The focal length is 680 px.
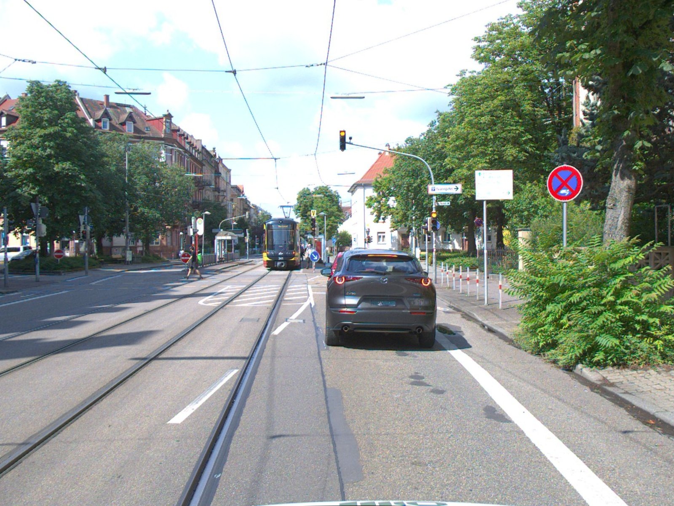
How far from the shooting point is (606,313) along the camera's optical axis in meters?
9.19

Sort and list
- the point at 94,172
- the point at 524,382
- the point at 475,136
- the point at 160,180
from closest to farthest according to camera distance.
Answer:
the point at 524,382 < the point at 475,136 < the point at 94,172 < the point at 160,180

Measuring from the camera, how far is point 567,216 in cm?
2186

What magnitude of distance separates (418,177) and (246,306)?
3314cm

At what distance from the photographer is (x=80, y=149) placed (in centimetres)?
4999

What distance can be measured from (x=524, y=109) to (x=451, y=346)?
88.7 ft

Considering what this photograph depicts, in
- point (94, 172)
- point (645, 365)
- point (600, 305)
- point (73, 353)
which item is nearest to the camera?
point (645, 365)

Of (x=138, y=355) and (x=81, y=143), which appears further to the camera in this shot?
(x=81, y=143)

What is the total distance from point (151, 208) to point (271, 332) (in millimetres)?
65602

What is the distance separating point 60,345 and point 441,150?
38.9 m

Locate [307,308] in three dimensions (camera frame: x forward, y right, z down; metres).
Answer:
(17.84, -0.76, 1.37)

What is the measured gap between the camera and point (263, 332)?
12497mm

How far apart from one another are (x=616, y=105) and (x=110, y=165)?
54472 mm

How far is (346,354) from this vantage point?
1006 cm

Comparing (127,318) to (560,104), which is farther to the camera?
(560,104)

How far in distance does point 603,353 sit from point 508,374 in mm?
1393

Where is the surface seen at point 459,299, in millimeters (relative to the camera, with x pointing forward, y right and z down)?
(20353, 3696, 1329)

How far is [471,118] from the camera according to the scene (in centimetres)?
3664

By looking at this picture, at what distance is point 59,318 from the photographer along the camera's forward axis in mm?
15770

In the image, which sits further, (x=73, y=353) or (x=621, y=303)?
(x=73, y=353)

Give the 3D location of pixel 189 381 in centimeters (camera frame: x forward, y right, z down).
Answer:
(787, -169, 140)

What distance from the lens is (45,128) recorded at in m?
49.6

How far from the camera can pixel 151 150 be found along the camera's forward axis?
7626 cm
